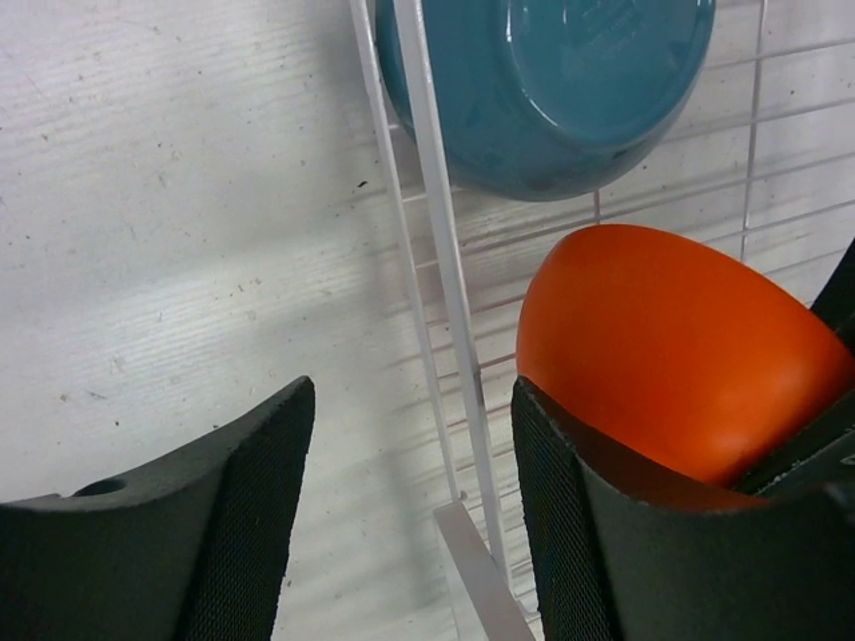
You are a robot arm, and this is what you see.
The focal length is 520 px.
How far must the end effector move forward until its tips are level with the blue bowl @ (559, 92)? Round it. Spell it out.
six centimetres

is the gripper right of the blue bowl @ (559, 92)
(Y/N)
N

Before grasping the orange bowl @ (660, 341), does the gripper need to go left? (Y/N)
N

